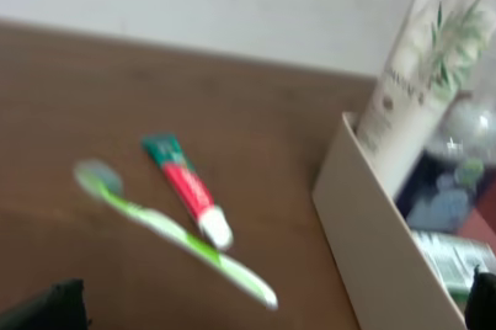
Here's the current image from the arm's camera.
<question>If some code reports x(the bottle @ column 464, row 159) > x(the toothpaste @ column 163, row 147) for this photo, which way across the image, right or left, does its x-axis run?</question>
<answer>right</answer>
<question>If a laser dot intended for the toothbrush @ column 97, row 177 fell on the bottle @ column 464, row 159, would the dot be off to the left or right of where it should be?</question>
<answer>right</answer>
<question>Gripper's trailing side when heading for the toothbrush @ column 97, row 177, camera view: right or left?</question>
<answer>right</answer>
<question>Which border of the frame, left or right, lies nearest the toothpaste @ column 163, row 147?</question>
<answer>left</answer>
